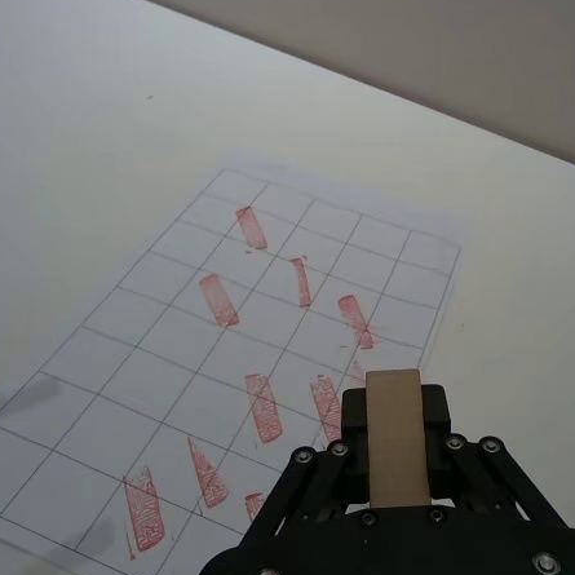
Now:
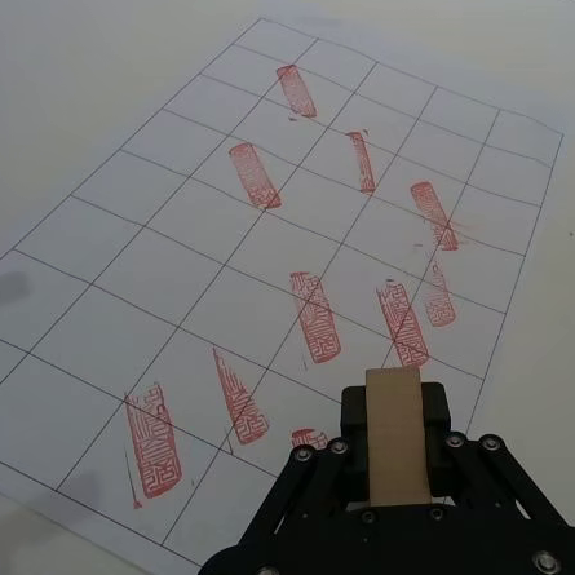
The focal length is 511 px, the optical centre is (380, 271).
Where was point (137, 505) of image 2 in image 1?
[132, 557]
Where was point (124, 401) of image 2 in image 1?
[123, 481]
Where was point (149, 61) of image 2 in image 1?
[138, 212]
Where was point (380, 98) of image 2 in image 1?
[316, 229]
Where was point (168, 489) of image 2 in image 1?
[155, 544]
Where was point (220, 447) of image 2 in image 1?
[192, 511]
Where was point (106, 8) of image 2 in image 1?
[106, 171]
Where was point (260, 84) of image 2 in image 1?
[223, 225]
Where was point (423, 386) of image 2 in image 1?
on the gripper
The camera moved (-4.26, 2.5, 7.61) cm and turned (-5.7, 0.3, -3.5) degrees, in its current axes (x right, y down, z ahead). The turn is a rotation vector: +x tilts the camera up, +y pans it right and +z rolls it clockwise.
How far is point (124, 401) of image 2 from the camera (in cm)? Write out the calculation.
In image 1: (123, 481)
Lens distortion: small
With the camera's turn undone = (123, 481) rotated by (5.7, -0.3, 3.5) degrees = (118, 409)
Shift in y = 409 - 401 = 8 px, too small to triangulate
Estimated depth ≈ 18.7 cm
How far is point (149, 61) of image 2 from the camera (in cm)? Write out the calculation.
In image 1: (138, 212)
Lens distortion: small
With the camera's turn undone = (138, 212) rotated by (5.7, -0.3, 3.5) degrees = (136, 144)
Shift in y = 144 - 61 = 83 px
Pixels from centre = 144 - 271 = -127 px
Depth = (focal length × move down - pixels from centre × move ahead) / shift = (511 × 2.5 - (-127) × 7.61) / 83 = (1277.5 - (-966.47)) / 83 = 2243.97 / 83 = 27.0 cm
